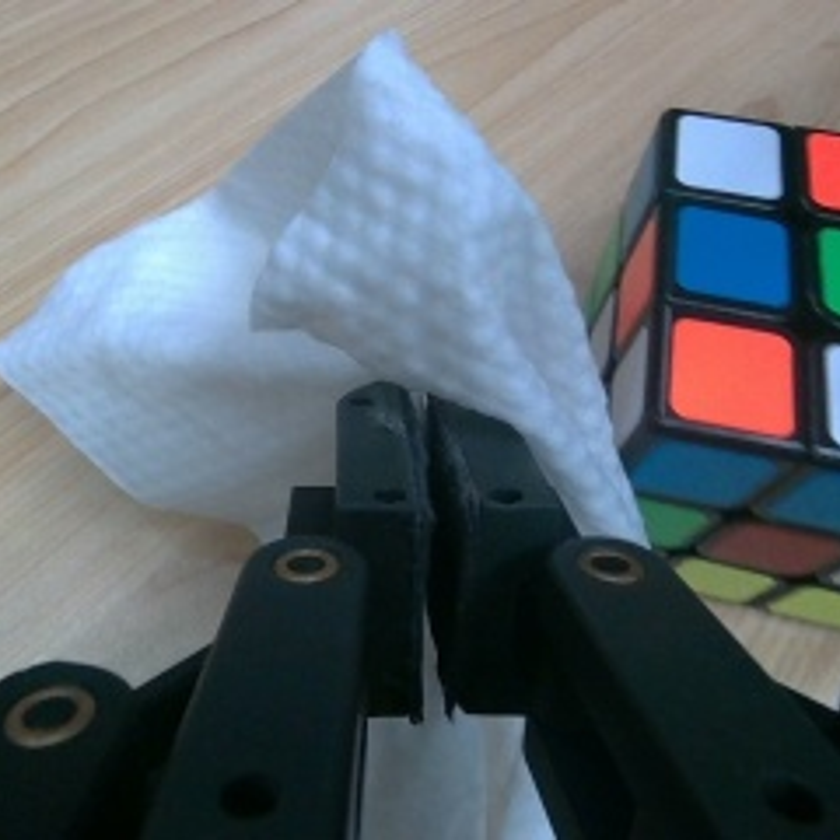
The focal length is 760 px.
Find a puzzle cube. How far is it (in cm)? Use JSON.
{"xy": [834, 267], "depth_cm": 9.9}
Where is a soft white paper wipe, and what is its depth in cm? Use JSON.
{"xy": [355, 271], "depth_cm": 7.5}
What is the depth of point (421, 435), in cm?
8.4
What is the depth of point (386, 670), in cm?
7.0
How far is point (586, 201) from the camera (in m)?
0.178
